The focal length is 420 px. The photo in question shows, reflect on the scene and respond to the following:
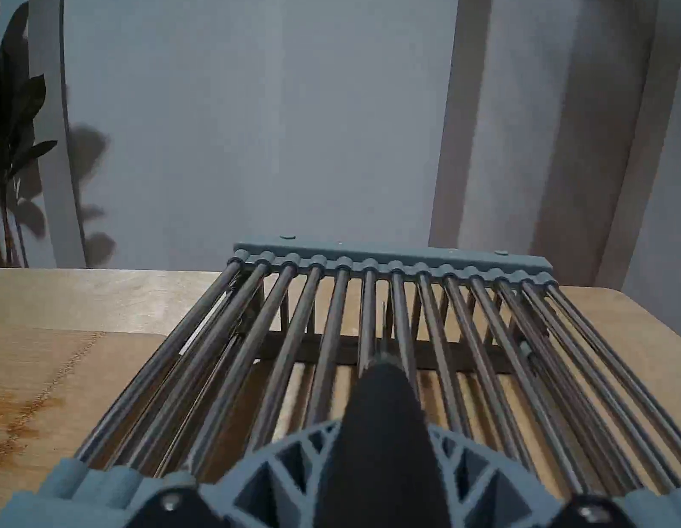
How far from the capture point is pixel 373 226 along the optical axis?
141.3 cm

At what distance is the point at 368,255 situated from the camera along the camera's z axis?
0.24 meters

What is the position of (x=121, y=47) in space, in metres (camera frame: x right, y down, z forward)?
(-0.744, -0.736, 1.386)

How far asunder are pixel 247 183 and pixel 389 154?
0.53m

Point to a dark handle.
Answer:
[382, 454]

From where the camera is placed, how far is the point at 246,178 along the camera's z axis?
60.39 inches

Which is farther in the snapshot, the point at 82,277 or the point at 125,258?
the point at 125,258

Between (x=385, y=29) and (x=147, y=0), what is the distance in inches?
31.31

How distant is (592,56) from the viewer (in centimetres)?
137.8

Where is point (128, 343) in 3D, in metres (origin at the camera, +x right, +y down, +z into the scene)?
(-0.150, 0.054, 0.289)

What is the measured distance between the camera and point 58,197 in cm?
144.7

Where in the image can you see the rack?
(392,335)

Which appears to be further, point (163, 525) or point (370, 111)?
point (370, 111)

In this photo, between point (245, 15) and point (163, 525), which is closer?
point (163, 525)

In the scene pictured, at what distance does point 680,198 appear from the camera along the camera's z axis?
4.405 ft

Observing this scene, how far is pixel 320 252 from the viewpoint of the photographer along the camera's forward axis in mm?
246

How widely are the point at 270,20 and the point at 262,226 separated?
69.0 cm

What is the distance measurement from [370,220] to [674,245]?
46.18 inches

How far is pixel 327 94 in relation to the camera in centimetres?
127.5
